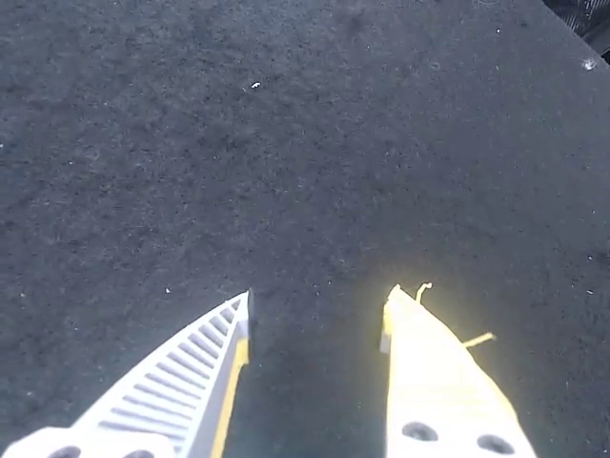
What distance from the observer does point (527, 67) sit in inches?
10.62

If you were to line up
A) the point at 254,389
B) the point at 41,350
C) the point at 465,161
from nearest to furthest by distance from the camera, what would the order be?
1. the point at 41,350
2. the point at 254,389
3. the point at 465,161

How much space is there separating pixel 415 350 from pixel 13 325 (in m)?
0.128

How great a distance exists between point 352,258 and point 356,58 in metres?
0.105

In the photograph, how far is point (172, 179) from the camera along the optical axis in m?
0.175

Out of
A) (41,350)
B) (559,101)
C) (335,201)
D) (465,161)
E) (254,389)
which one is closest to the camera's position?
(41,350)

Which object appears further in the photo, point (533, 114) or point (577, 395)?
point (533, 114)

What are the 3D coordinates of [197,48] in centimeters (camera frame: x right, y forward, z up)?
(-4.3, 19.3, 7.7)

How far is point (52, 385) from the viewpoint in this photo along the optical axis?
14.2cm

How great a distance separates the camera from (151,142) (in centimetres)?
17.5

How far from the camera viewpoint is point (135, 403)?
0.269 ft

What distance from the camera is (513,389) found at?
0.208m

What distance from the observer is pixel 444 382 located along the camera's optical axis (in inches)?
3.47

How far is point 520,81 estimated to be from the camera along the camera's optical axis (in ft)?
0.868

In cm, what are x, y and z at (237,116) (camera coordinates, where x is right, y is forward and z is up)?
(-2.5, 19.2, 4.7)

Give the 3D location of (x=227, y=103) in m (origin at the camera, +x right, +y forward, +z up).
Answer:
(-0.029, 0.191, 0.053)

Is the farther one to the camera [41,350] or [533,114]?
[533,114]

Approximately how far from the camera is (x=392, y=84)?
23.0 centimetres

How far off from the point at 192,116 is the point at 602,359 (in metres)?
0.246

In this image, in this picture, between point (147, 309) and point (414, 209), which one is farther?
point (414, 209)

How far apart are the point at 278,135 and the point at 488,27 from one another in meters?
0.166

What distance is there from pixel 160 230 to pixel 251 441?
0.086 m

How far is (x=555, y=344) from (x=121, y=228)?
0.217m
